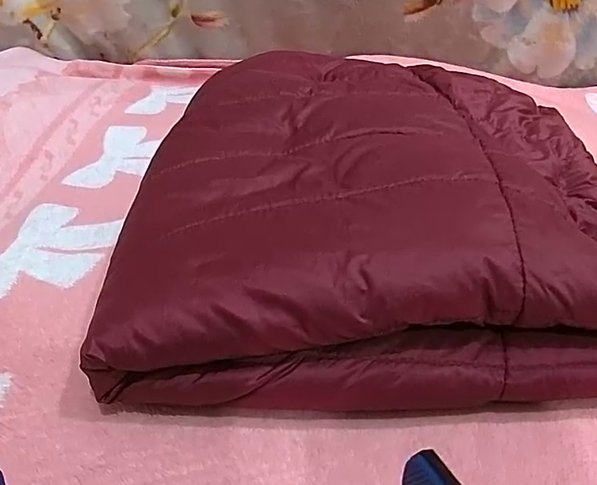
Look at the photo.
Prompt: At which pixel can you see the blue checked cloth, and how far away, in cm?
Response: I don't see any blue checked cloth in this image.

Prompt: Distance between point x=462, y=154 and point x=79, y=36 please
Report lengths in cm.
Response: 56.2 centimeters

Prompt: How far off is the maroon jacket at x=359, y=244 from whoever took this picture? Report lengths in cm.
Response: 16.6 centimeters

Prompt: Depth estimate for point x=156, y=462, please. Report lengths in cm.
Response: 15.7 centimeters

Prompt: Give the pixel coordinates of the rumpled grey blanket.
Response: This photo doesn't show any rumpled grey blanket.

